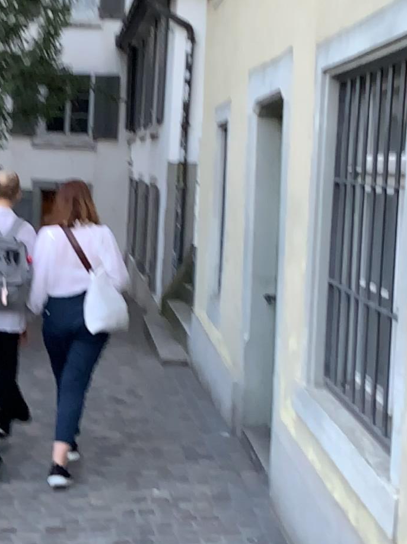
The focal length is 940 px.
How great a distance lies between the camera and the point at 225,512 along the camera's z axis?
177 inches

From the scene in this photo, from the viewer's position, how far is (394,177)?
3.24m

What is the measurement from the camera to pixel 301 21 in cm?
440

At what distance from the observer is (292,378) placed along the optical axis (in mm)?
4435

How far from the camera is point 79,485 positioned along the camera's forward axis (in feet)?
16.0

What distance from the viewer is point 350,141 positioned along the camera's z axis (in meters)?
3.78

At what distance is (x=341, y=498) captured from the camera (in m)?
3.44

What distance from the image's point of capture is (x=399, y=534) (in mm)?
2824
